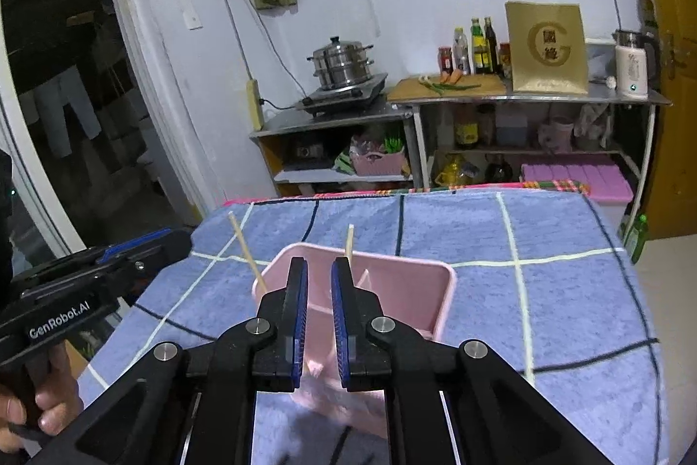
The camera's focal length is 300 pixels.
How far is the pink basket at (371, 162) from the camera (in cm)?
125.2
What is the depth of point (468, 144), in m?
1.267
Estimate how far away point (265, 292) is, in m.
0.231
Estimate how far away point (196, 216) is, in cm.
138.8
